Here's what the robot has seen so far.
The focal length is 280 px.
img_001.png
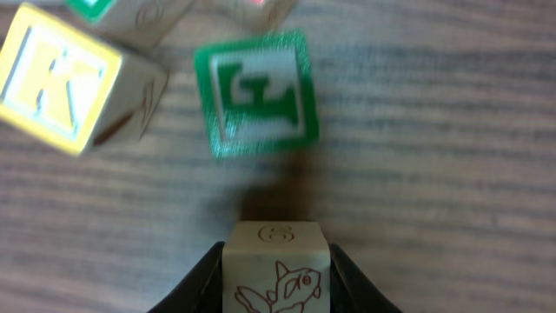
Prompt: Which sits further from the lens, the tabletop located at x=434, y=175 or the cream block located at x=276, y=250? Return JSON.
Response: {"result": "tabletop"}

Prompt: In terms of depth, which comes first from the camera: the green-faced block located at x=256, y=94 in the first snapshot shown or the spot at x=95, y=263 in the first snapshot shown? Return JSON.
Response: {"result": "green-faced block located at x=256, y=94 in the first snapshot shown"}

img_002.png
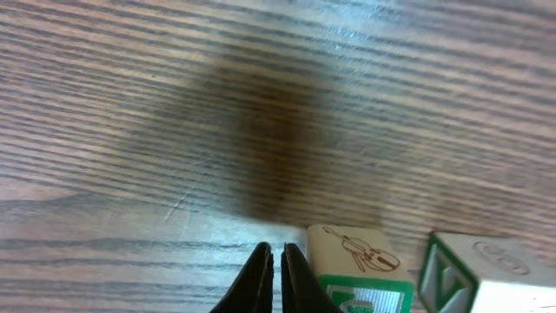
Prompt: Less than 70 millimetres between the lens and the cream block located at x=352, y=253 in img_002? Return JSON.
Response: {"result": false}

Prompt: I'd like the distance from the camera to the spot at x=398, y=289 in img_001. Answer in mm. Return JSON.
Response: {"result_mm": 111}

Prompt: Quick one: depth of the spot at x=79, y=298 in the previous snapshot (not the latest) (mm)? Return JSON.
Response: {"result_mm": 115}

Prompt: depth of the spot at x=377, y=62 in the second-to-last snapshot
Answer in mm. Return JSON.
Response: {"result_mm": 100}

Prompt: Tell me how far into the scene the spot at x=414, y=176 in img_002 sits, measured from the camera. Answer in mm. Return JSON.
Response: {"result_mm": 104}

